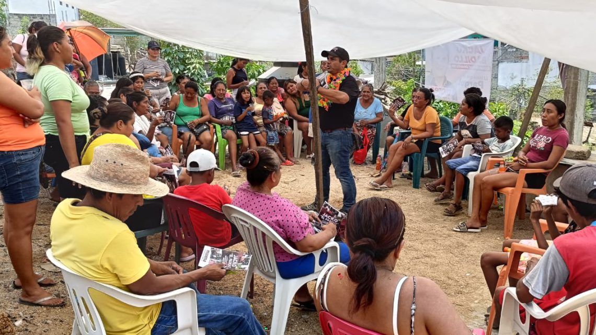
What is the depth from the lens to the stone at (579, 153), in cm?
507.4
